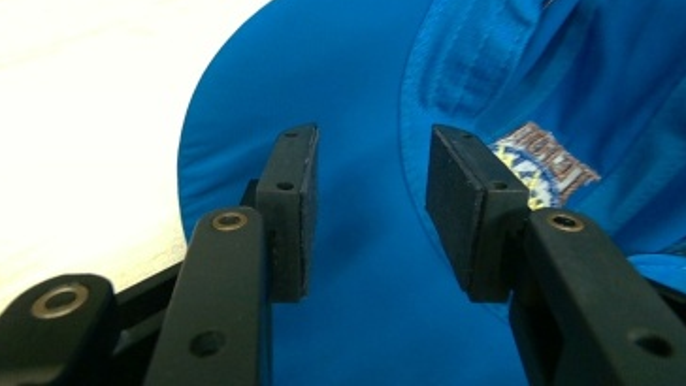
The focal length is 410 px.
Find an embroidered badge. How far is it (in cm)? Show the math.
Location: (543, 164)
Edge pixels: (521, 128), (568, 196)
Size in pixels = sqrt((568 - 521)^2 + (196 - 128)^2) = 83 px
Physical size ≈ 3.0 cm
Distance from the camera = focal length * physical size / size in pixels = 410 * 3.0 / 83 = 14.8 cm
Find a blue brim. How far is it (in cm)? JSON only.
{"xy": [325, 57], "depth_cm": 15.6}
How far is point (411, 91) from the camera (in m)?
0.157
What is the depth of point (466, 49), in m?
0.163
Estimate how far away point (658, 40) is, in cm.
16.0
